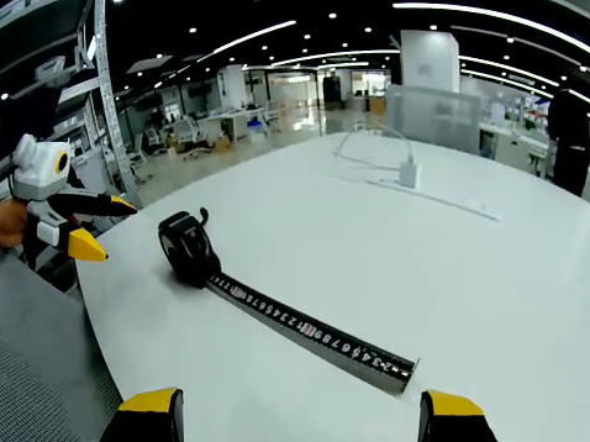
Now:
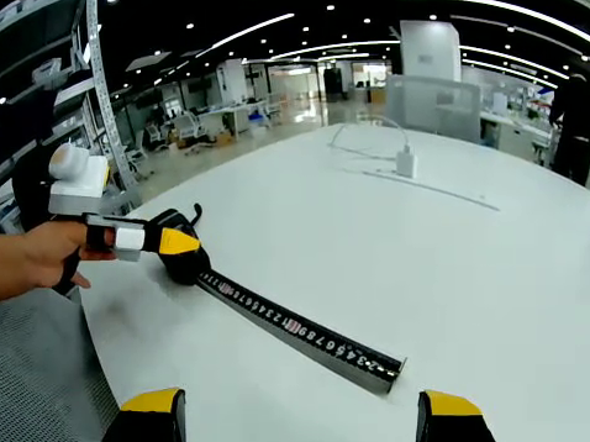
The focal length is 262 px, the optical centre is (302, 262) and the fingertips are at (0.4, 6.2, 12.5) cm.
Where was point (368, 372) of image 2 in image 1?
[383, 372]
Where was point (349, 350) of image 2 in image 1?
[364, 352]
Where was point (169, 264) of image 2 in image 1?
[177, 267]
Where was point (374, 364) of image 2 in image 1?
[389, 365]
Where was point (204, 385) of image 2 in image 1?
[209, 385]
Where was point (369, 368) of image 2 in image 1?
[384, 369]
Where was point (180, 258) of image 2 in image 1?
[191, 261]
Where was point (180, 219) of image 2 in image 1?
[192, 221]
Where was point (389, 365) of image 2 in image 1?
[403, 366]
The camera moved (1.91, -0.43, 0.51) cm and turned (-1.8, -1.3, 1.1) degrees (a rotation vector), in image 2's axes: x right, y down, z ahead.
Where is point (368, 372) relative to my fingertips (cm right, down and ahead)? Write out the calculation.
Same point in image 1: (383, 372)
Lens distortion: too large to triangulate
Depth ≈ 18.6 cm
Right of the camera ≈ 5.1 cm
Down from the camera ≈ 8.5 cm
Offset = (right, down, depth) - fingertips = (5.1, 8.5, 18.6) - (0.4, 6.2, 12.5) = (4.7, 2.3, 6.1) cm
Between the fingers? no
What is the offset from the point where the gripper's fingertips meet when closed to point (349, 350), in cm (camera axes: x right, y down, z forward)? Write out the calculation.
Same point in image 1: (364, 352)
Lens distortion: small
Without the rotation = (364, 352) rotated by (1.8, 1.3, -1.1) degrees = (371, 342)
Disparity in x = 371 - 349 = 22 px
Pixels from centre = 371 - 302 = 69 px
Depth = (focal length · move right - pixels from centre · move ahead) / disparity = (262 · 1.91 - 69 · 0.51) / 22 = (500.42 - 35.19) / 22 = 465.23 / 22 = 21.1 cm
Right of the camera ≈ 4.0 cm
Down from the camera ≈ 7.4 cm
Offset = (right, down, depth) - fingertips = (4.0, 7.4, 21.1) - (0.4, 6.2, 12.5) = (3.6, 1.2, 8.6) cm
Between the fingers? no
